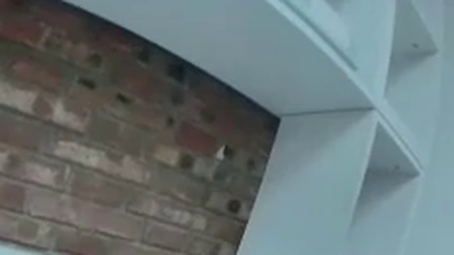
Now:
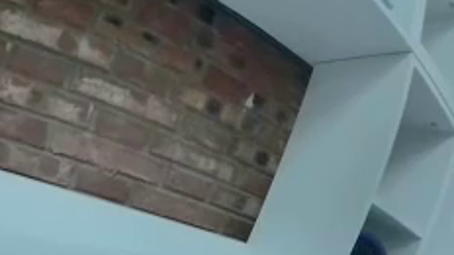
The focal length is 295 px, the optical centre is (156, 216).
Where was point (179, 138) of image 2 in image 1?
[153, 194]
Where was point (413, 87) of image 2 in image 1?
[377, 140]
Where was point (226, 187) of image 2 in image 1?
[200, 236]
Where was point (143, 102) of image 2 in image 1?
[119, 163]
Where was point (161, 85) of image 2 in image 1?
[135, 144]
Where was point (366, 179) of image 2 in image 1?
[335, 228]
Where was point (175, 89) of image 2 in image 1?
[148, 147]
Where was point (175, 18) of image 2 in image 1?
[146, 78]
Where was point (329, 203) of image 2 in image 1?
out of view
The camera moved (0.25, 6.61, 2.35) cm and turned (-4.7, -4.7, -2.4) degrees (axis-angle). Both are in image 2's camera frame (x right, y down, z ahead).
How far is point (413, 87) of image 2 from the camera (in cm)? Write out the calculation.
Match in image 1: (377, 140)
Lens distortion: too large to triangulate
Depth ~ 42.5 cm
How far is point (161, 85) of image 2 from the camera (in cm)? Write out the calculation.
Match in image 1: (135, 144)
Lens distortion: too large to triangulate
Depth ~ 57.6 cm
